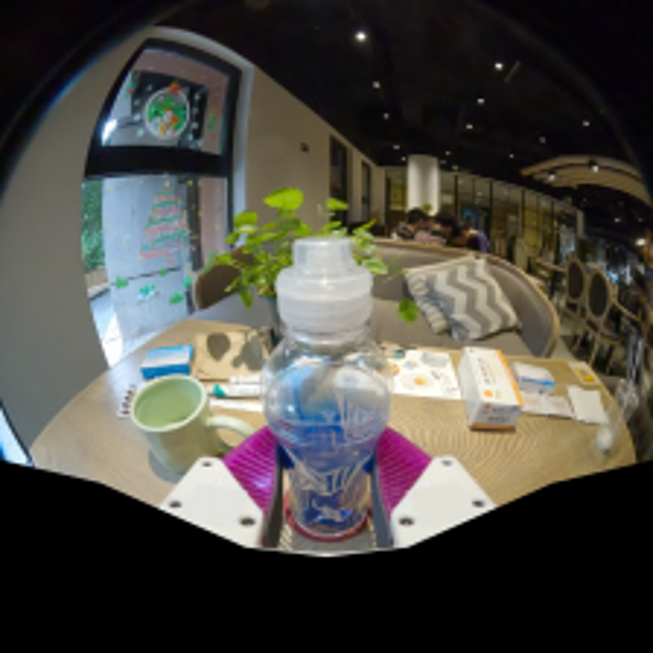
what depth is the point at (453, 497) at
Give it in metres. Number only.

0.067

Does the gap between the lens and the pale green cup seen at (170, 412) exceed 0.1 meters? Answer yes or no.

Yes.

farther from camera: the point at (432, 389) or the point at (304, 537)?

point at (432, 389)

The point at (488, 310) is less than 0.6 meters from camera, true? Answer yes or no.

No.

Given the point at (360, 153) and the point at (170, 275), return the one closer to the camera.

point at (170, 275)

